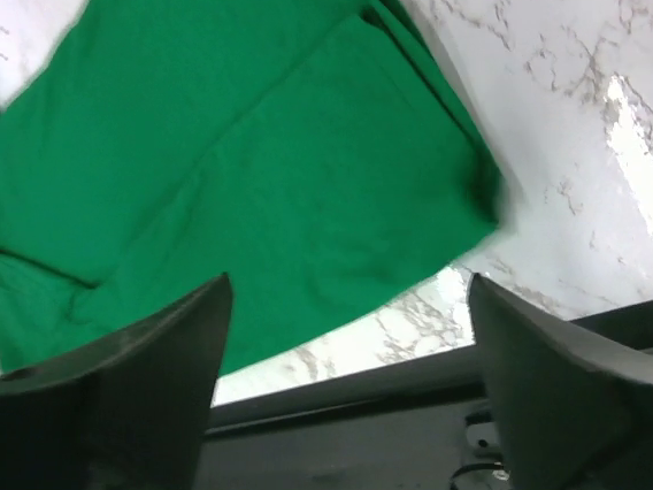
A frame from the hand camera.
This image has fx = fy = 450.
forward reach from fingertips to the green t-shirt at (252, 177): 0.141 meters
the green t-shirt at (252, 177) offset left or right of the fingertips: Left by 0.066 meters
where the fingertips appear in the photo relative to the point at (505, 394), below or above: Above
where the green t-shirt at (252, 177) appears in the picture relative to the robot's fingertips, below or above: Above
